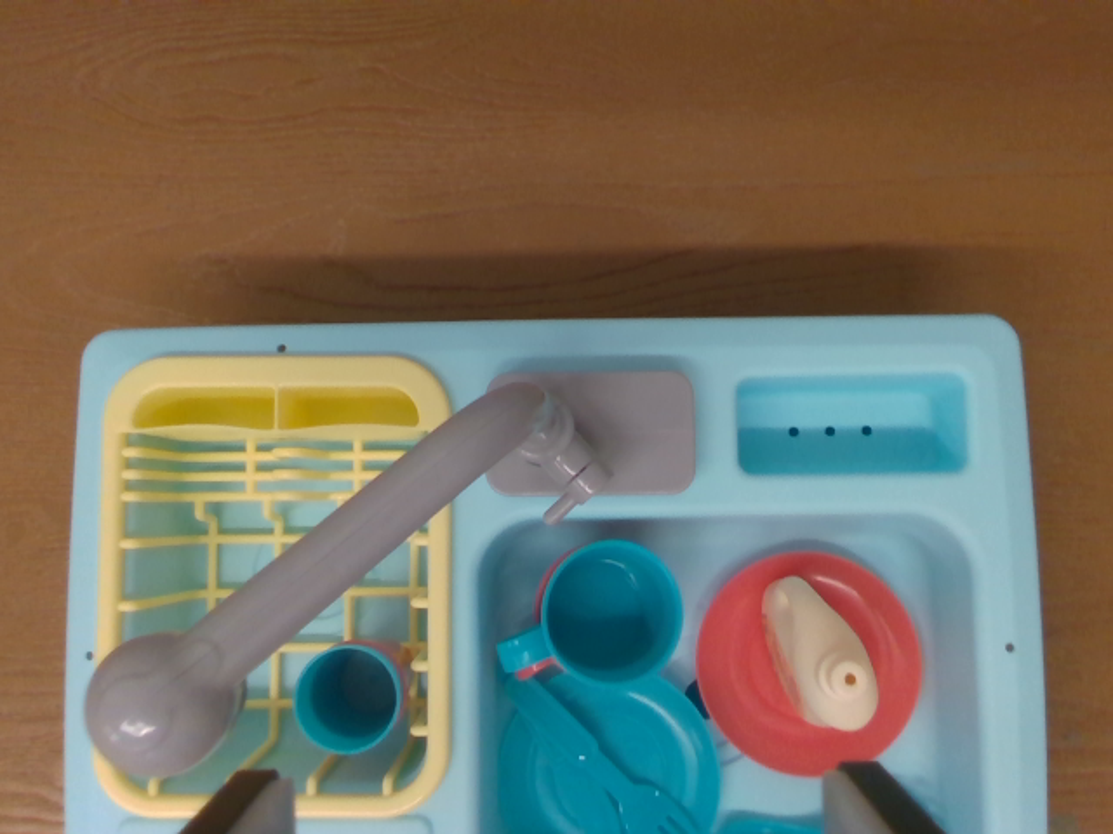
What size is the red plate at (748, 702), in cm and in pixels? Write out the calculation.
Physical size ≈ 9.7 cm
Opposite edges: (809, 553), (809, 775)
Size in the image = 775 − 553 = 222 px
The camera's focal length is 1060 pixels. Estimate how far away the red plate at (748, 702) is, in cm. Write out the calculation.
Depth = focal length × physical size ÷ size in the image = 1060 × 9.7 ÷ 222 = 46.3 cm
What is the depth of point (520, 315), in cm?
54.2
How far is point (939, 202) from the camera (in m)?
0.543
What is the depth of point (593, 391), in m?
0.421
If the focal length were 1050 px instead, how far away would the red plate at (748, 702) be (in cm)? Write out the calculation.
Depth = focal length × physical size ÷ size in the image = 1050 × 9.7 ÷ 222 = 45.9 cm
